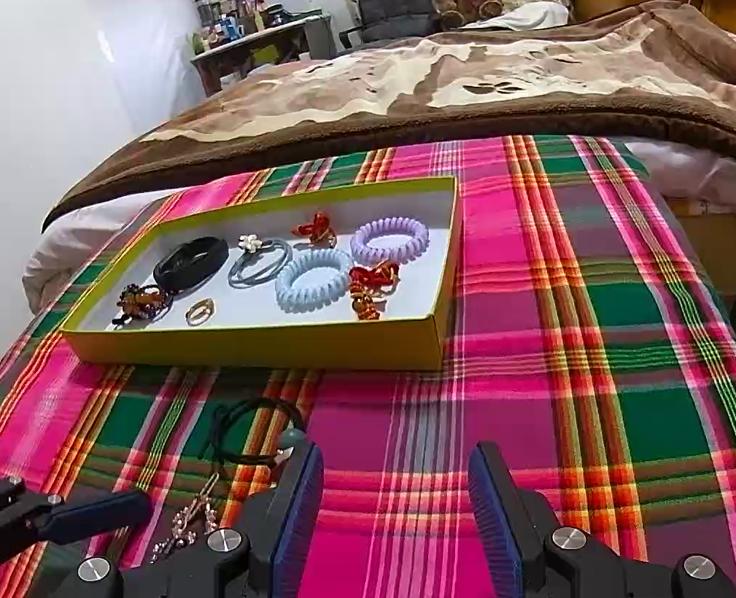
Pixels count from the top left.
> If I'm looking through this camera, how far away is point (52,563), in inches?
6.4 inches
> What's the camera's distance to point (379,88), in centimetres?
100.7 centimetres
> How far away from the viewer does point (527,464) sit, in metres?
0.161 metres
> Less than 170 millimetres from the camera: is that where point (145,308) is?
No
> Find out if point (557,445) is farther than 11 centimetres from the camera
Yes
